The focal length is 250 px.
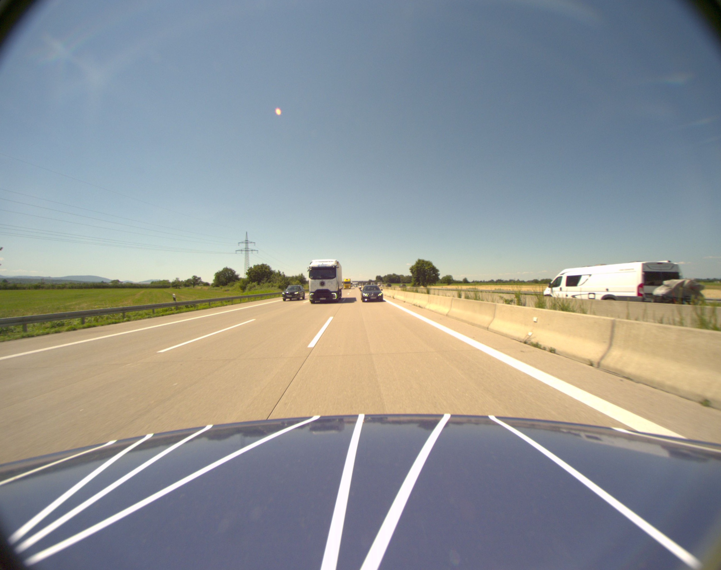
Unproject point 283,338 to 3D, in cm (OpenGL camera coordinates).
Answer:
(-252, -162, -816)

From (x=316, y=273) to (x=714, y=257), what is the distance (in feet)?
72.9

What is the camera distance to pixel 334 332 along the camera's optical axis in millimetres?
8849

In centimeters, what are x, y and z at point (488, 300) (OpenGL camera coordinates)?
(611, -59, -1222)

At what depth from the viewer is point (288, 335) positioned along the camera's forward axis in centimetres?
866

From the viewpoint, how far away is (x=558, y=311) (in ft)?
24.2

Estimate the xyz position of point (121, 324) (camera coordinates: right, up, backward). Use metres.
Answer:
(-12.09, -1.84, -12.74)

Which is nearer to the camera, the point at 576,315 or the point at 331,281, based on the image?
the point at 576,315

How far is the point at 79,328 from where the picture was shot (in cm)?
1119

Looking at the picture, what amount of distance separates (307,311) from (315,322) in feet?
17.6

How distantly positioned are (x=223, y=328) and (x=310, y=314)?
4.83 m

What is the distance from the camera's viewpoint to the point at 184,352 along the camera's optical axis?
6756 mm

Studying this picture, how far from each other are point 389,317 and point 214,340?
735 centimetres

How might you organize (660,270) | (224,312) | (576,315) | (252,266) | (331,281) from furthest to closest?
(252,266) → (331,281) → (224,312) → (660,270) → (576,315)

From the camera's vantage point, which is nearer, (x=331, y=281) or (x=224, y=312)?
(x=224, y=312)

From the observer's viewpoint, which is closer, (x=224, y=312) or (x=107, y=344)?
(x=107, y=344)

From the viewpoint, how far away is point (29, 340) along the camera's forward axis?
9.19 m

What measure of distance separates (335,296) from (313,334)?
13368mm

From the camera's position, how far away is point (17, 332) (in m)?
11.2

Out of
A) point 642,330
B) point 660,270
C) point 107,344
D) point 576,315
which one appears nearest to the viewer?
point 642,330

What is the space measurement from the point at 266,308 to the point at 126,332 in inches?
363

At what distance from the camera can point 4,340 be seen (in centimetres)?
911

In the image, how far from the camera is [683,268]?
1004cm
